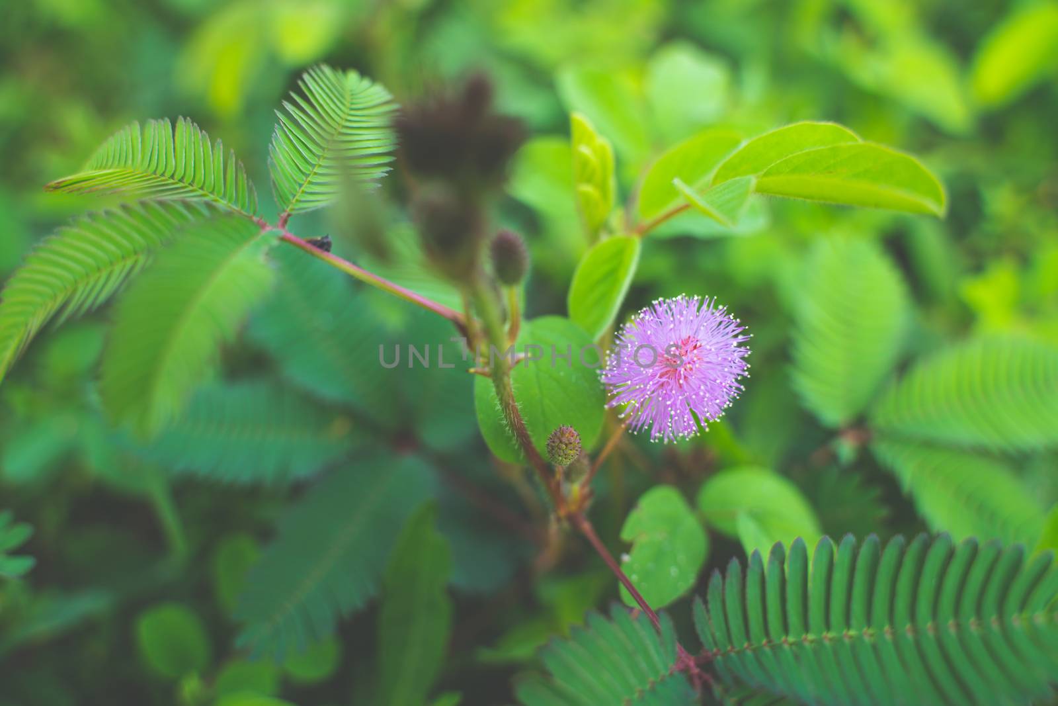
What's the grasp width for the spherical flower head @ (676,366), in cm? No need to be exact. 2
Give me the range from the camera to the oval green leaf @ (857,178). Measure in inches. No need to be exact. 4
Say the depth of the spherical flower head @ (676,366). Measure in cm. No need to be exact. 12
